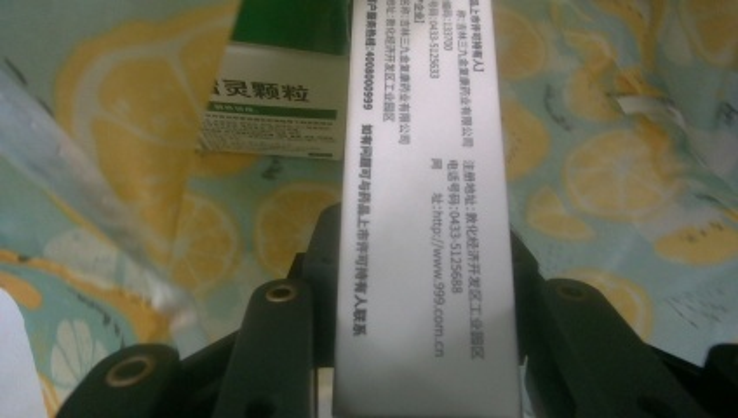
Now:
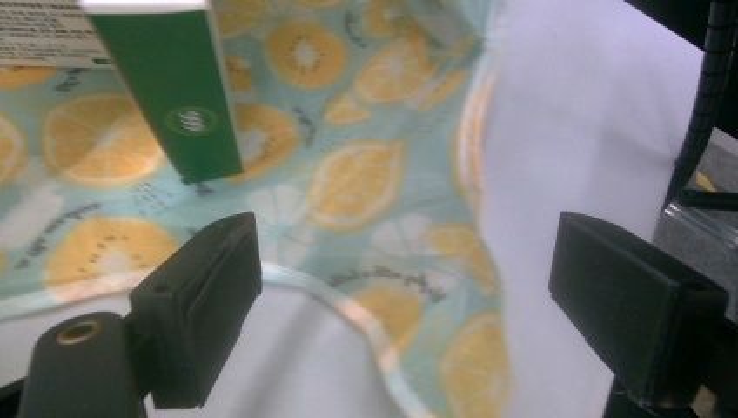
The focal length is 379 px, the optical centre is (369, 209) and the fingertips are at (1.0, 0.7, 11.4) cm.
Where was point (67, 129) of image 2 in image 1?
[275, 225]
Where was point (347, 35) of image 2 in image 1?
[548, 116]
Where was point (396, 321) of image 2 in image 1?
out of view
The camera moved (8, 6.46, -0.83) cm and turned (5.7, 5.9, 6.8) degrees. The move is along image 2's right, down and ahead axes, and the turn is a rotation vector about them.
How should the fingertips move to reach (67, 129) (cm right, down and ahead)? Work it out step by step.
In image 1: (275, 225)
Lens distortion: small
Corrected for the turn = (275, 225) rotated by (-5.7, -5.9, -6.8) degrees = (236, 278)
Shift in x = 236 − 67 = 169 px
Pixels from centre = 236 − 369 = -133 px
Depth = (focal length × move right − pixels from centre × move ahead) ÷ shift = (379 × 8 − (-133) × (-0.83)) ÷ 169 = (3032 − 110.39) ÷ 169 = 2921.61 ÷ 169 = 17.3 cm
Right of the camera ≈ -14.0 cm
Down from the camera ≈ -3.7 cm
From the fingertips = (right, down, depth) − fingertips = (-14.0, -3.7, 17.3) − (1.0, 0.7, 11.4) = (-15.0, -4.4, 5.9) cm
Between the fingers? no
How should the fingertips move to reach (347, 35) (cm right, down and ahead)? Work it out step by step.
In image 1: (548, 116)
Lens distortion: small
Corrected for the turn = (548, 116) rotated by (-5.7, -5.9, -6.8) degrees = (490, 141)
Shift in x = 490 − 347 = 143 px
Pixels from centre = 490 − 369 = 121 px
Depth = (focal length × move right − pixels from centre × move ahead) ÷ shift = (379 × 8 − 121 × (-0.83)) ÷ 143 = (3032 − (-100.43)) ÷ 143 = 3132.43 ÷ 143 = 21.9 cm
Right of the camera = (x − centre x) × depth ÷ focal length = (347 − 369) × 21.9 ÷ 379 = -1.3 cm
Down from the camera = (y − centre y) × depth ÷ focal length = (35 − 209) × 21.9 ÷ 379 = -10.1 cm
From the fingertips = (right, down, depth) − fingertips = (-1.3, -10.1, 21.9) − (1.0, 0.7, 11.4) = (-2.3, -10.8, 10.5) cm
Between the fingers? no
